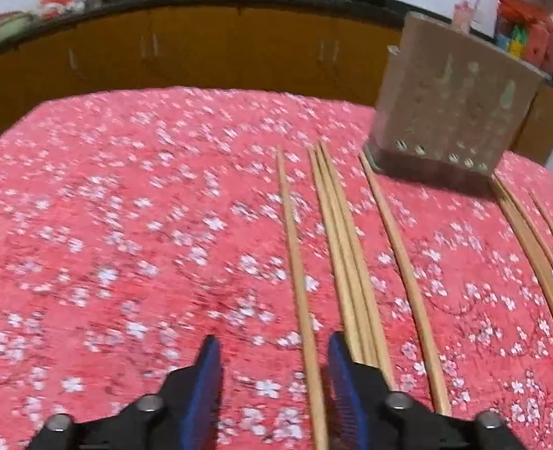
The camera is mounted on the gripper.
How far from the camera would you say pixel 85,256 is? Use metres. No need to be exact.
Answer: 0.17 m
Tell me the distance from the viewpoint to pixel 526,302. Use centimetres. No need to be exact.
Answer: 17 cm
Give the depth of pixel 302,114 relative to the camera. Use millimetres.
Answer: 345 mm
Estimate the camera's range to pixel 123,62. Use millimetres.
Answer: 1164 mm
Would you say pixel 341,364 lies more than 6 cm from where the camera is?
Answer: yep
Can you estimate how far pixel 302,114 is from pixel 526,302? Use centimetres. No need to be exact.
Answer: 29 cm
